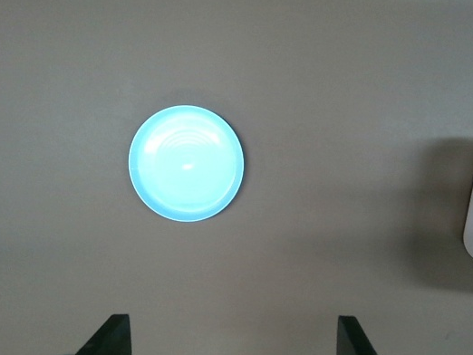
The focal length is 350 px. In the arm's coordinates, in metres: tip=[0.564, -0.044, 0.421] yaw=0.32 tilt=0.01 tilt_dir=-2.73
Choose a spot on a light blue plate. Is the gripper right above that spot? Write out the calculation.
Light blue plate: pixel (185, 160)
Going straight down, the gripper lands at: (253, 217)
Gap right in the picture ≈ -0.109 m
Gap up in the picture ≈ 0.097 m
Picture right, in the arm's axes = (cos(yaw), sin(yaw)) = (cos(0.32), sin(0.32)) = (0.949, 0.315)
Picture up, in the arm's axes = (-sin(yaw), cos(yaw)) = (-0.315, 0.949)
Move = gap right × picture right + gap up × picture up = -0.109 × (0.949, 0.315) + 0.097 × (-0.315, 0.949) = (-0.134, 0.058) m
Target = tip + move = (0.564, -0.044) + (-0.134, 0.058) = (0.430, 0.014) m
Distance to move = √((-0.134)² + 0.058²) = 0.146 m
Lined up (within 0.02 m)? 0.146 ≥ 0.02, so no
